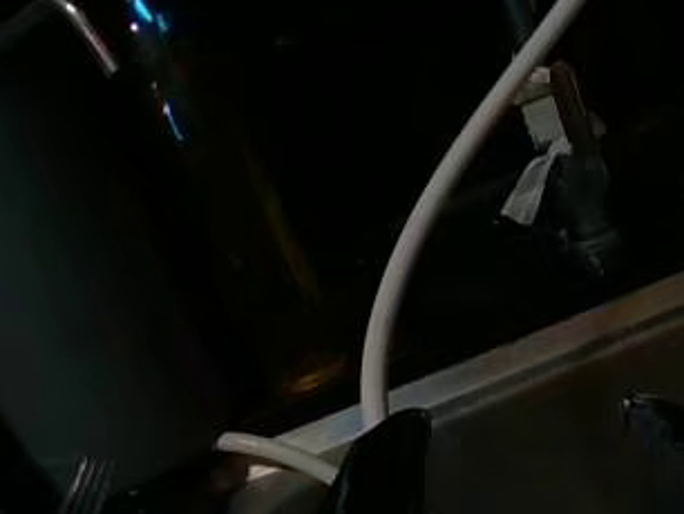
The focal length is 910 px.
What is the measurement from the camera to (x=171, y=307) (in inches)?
20.33

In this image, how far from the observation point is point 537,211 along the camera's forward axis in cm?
52.5

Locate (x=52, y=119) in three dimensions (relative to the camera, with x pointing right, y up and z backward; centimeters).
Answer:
(-14.1, 6.8, -47.1)

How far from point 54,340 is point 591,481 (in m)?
0.304

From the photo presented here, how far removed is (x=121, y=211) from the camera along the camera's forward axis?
49.7cm

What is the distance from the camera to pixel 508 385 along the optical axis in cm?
50.6

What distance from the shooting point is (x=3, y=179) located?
458 millimetres

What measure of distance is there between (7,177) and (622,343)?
33.2 centimetres

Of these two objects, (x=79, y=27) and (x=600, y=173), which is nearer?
(x=79, y=27)

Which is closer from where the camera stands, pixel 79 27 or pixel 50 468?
pixel 79 27

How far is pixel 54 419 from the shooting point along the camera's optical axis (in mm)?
493

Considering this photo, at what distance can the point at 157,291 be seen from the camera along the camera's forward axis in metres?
0.508

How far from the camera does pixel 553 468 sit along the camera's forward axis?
0.509m

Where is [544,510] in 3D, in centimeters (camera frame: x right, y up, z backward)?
(11.8, -14.8, -51.4)

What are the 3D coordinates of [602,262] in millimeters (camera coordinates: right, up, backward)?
(160, -2, -542)

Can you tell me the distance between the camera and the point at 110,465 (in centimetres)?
49.8

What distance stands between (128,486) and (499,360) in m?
0.216

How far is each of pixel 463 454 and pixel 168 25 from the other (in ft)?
0.932

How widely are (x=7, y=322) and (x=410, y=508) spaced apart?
0.427 metres

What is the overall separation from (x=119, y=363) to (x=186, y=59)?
0.542ft

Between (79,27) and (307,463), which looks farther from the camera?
(307,463)
